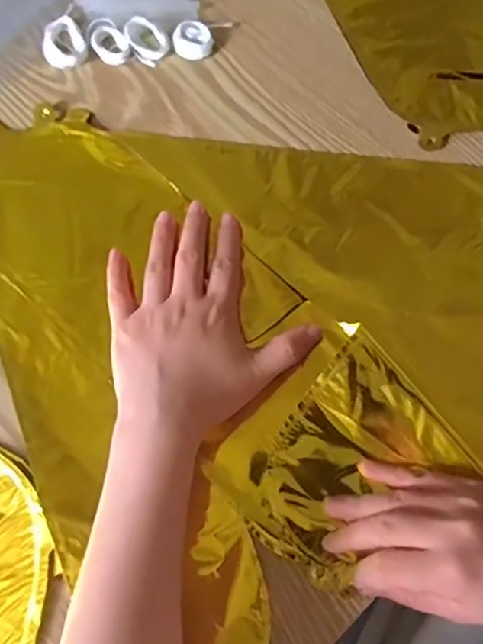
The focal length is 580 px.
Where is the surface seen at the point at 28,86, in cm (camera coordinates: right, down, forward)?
(-15.1, -16.6, 45.1)

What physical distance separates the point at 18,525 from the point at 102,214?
8.22 inches

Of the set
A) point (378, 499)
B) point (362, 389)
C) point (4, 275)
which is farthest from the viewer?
point (4, 275)

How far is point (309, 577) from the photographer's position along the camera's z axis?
33.1cm

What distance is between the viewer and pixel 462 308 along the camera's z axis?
1.237 ft

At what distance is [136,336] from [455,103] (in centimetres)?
26.9

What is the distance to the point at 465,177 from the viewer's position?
40.1cm

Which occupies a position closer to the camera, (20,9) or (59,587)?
(59,587)

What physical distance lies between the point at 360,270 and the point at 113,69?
23.1 centimetres

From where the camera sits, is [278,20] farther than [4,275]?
Yes

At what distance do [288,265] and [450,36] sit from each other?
0.198 metres

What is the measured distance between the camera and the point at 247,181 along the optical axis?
41.1 cm

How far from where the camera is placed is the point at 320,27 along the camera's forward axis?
0.445 m

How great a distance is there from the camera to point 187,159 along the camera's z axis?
418 mm

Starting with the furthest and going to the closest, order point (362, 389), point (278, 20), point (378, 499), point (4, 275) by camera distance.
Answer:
point (278, 20) > point (4, 275) > point (362, 389) > point (378, 499)

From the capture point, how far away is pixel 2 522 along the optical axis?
356 mm

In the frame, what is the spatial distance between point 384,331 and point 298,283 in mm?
64

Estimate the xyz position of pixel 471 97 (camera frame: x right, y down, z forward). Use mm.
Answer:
(159, -153, 409)

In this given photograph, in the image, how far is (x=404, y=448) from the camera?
1.122ft

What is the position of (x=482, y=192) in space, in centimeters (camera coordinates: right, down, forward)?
(16.4, -8.7, 39.7)

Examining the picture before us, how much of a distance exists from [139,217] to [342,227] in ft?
0.453

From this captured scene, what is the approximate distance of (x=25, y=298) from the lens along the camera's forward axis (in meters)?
0.401

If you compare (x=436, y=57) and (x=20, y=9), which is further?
(x=20, y=9)
